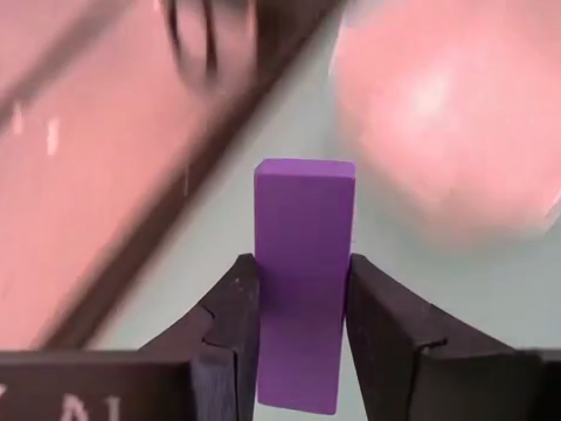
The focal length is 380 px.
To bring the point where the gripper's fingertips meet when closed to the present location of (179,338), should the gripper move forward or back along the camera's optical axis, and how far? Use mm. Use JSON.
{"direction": "back", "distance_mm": 48}

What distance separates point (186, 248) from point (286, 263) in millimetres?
166

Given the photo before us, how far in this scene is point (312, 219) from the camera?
0.09 meters

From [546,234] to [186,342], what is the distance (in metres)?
0.27

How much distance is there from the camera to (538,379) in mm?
38

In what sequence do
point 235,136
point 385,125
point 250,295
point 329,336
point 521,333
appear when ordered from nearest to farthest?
point 250,295 < point 329,336 < point 385,125 < point 521,333 < point 235,136

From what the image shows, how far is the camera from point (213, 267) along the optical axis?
0.806 ft

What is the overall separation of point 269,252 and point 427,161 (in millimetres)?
126

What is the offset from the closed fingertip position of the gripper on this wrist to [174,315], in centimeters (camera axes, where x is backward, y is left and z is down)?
(-12.4, 7.2, 4.5)

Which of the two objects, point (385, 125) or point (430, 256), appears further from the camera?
point (430, 256)

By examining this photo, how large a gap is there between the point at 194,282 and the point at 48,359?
0.21 metres

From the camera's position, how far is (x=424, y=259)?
24.6 cm

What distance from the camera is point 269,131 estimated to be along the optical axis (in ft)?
0.93

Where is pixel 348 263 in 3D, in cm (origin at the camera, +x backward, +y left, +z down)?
(-9.8, -1.7, 1.4)

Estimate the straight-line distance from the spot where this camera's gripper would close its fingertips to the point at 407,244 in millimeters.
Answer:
160

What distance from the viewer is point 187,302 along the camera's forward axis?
23.7 cm

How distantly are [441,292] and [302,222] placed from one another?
0.585ft

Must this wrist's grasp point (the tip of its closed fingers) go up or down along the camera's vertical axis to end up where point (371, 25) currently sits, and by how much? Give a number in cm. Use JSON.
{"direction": "up", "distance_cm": 12.5}

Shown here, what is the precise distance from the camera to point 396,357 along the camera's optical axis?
0.07 meters

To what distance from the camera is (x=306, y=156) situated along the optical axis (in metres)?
0.28

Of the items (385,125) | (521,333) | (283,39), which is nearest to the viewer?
(385,125)

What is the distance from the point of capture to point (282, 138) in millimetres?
281

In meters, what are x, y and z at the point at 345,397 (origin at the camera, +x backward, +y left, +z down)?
(-0.217, -0.037, 0.107)

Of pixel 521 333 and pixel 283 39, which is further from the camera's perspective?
pixel 283 39

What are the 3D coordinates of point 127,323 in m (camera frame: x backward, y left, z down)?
(-0.232, 0.096, 0.071)

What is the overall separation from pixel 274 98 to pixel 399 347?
241mm
